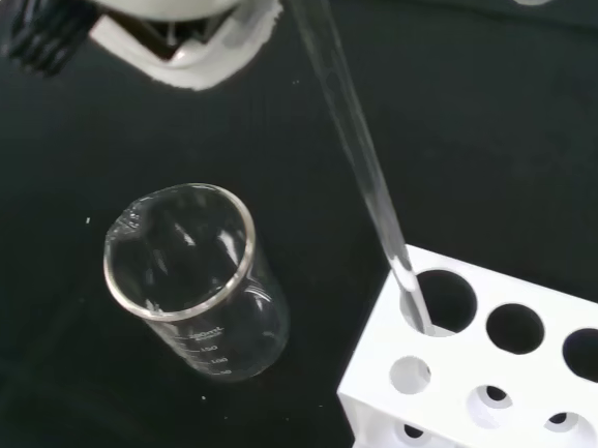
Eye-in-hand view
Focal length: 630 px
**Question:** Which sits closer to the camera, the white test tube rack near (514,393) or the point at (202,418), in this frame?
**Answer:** The white test tube rack near (514,393).

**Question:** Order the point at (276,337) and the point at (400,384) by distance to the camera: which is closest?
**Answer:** The point at (400,384).

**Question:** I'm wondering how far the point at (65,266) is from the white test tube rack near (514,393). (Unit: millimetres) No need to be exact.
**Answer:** About 286 millimetres.

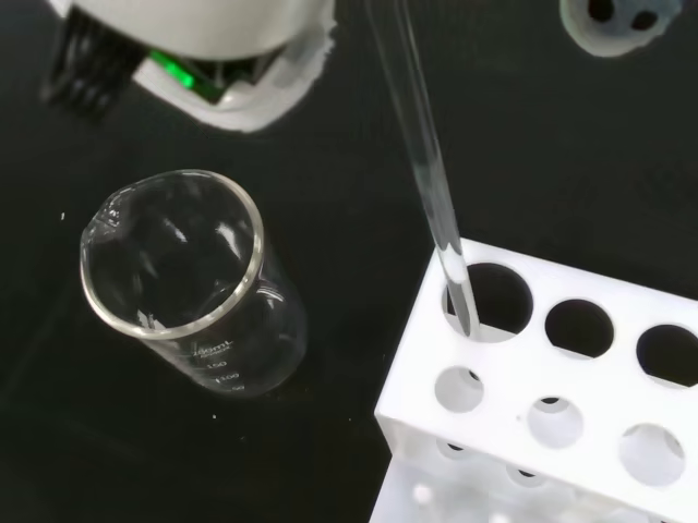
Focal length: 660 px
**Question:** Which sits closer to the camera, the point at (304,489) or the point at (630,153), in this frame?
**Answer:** The point at (304,489).

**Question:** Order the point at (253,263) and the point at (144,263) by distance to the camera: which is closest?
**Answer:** The point at (253,263).

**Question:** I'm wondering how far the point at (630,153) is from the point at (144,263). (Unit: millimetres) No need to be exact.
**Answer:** About 240 millimetres.

